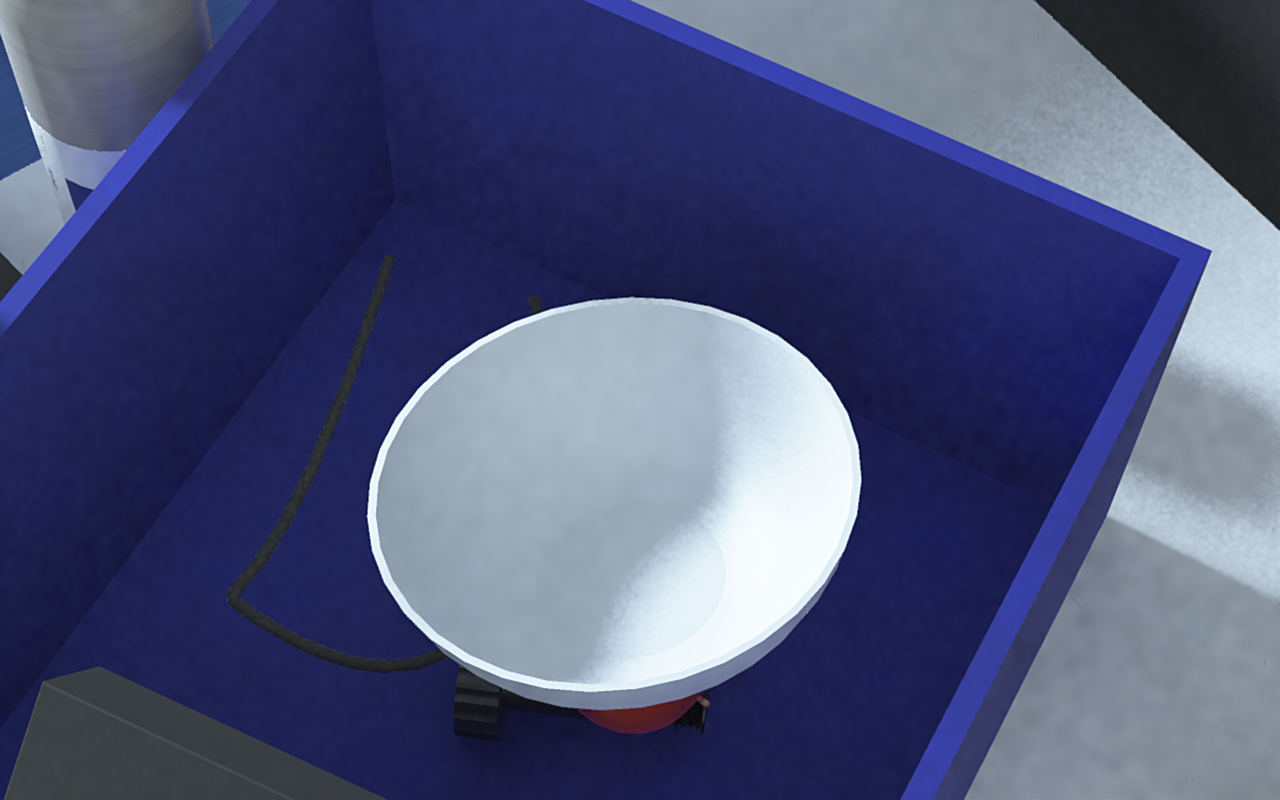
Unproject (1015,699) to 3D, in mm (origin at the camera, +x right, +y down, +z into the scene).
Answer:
(170, 136, 1055)

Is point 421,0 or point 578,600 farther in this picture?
point 421,0

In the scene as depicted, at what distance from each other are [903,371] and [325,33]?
12.00 inches

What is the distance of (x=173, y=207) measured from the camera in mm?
969

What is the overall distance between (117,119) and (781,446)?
1.053 feet

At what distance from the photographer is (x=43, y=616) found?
1.03m

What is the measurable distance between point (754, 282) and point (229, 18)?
0.68 metres

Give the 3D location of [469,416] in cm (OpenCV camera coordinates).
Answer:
(-6.8, 0.7, 93.0)

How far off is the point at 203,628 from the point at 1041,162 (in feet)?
1.61

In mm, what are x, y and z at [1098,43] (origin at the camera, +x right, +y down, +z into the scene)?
(266, -207, 1347)

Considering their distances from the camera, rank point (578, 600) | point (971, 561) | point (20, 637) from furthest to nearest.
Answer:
1. point (971, 561)
2. point (20, 637)
3. point (578, 600)

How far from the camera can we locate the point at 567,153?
1.07m

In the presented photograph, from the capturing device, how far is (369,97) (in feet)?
3.62

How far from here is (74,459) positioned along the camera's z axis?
98.7 cm

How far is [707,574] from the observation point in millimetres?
917

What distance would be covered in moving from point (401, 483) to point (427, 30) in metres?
0.25

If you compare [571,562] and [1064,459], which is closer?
[571,562]

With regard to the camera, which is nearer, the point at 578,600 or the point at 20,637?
the point at 578,600

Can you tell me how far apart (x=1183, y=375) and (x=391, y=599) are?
1.324ft

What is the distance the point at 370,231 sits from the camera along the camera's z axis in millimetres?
1177

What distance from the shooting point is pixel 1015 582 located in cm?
83.9

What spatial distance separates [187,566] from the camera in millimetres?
1079

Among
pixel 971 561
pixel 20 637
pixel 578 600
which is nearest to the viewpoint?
pixel 578 600
